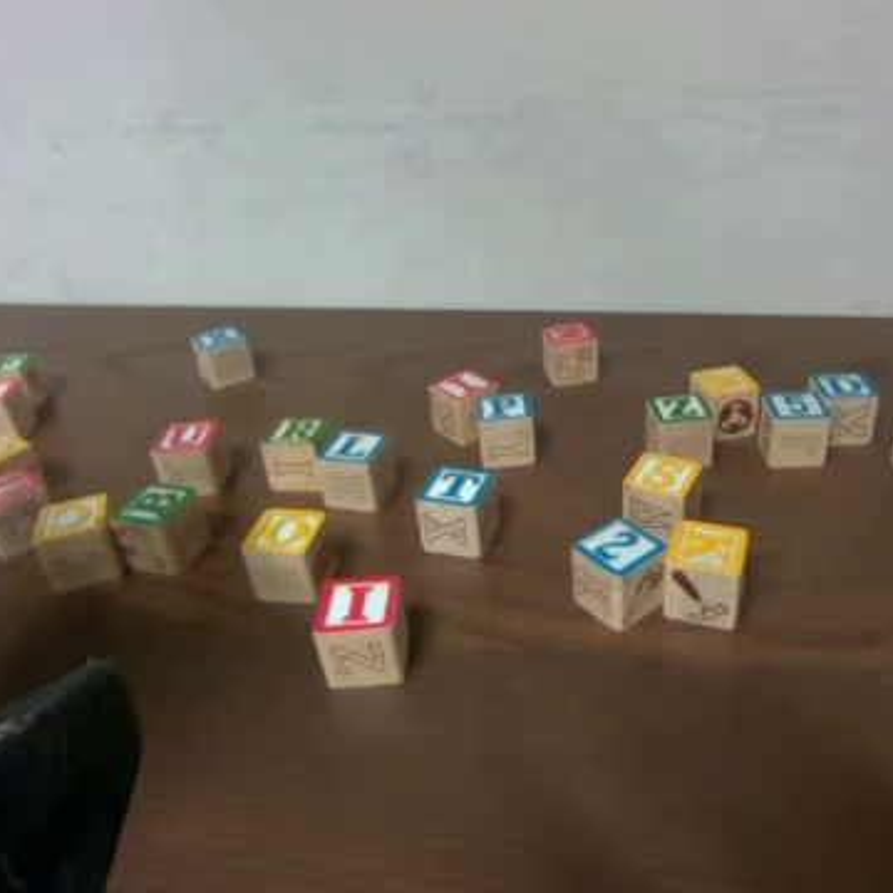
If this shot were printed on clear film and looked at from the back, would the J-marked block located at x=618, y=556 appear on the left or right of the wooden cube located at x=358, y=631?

Left

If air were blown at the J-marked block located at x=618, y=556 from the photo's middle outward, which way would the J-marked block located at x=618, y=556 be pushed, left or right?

Right

